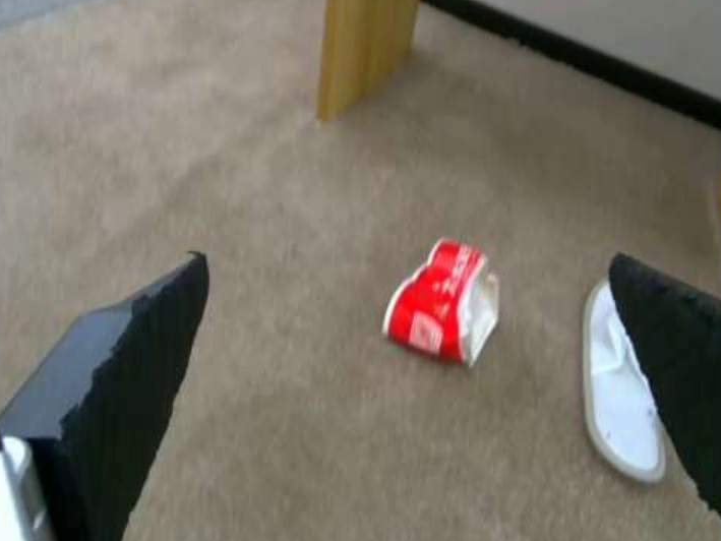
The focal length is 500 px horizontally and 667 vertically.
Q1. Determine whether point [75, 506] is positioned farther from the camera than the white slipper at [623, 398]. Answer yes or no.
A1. no

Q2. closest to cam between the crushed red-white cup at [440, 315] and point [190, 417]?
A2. point [190, 417]

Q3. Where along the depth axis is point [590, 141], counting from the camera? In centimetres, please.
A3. about 95.8 centimetres

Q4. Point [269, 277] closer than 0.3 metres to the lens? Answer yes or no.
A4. no

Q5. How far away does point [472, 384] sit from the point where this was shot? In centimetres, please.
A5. about 53.7 centimetres

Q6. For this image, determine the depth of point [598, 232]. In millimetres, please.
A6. about 762 millimetres

